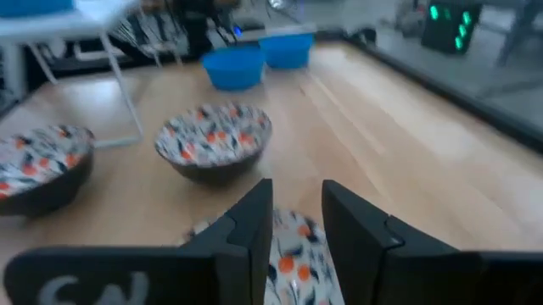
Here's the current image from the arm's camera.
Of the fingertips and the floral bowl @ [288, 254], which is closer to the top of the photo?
The fingertips are closer to the top edge than the floral bowl @ [288, 254].
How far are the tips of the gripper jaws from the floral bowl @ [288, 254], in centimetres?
About 9.4 centimetres straight-line.
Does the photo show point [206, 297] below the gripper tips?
Yes.
